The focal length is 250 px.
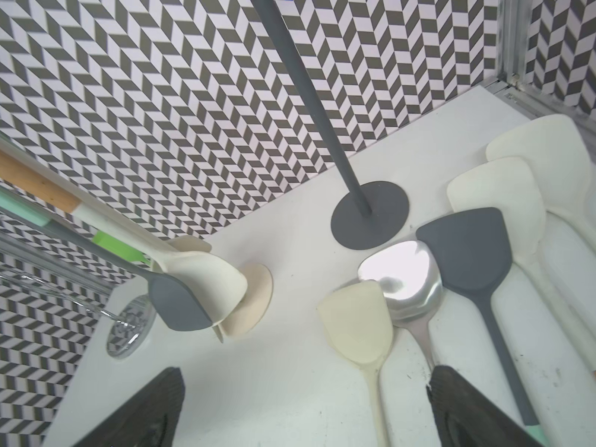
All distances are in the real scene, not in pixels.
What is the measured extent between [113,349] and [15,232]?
0.41m

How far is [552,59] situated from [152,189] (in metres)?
0.78

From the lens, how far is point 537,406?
219 mm

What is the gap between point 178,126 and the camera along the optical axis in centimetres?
48.9

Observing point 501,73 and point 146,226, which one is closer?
point 501,73

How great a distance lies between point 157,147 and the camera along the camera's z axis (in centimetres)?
51.1

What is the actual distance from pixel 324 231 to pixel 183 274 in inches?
9.58

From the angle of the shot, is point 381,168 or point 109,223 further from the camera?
point 381,168

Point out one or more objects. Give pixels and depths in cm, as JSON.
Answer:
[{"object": "cream spatula", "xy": [206, 281], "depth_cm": 38.0}]

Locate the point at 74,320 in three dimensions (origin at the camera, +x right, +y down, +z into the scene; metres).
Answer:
(-0.657, 0.265, 0.691)

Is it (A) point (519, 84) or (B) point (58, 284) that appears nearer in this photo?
(A) point (519, 84)

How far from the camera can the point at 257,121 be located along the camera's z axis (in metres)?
0.51

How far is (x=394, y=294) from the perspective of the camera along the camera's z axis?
31.7 centimetres

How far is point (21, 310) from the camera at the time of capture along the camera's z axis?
1.964 feet

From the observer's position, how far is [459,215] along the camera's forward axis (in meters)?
0.31

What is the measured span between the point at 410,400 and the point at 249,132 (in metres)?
0.48

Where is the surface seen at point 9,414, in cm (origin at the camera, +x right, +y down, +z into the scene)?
(-65.6, 40.4, 52.3)

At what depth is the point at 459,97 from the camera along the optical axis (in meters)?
0.48
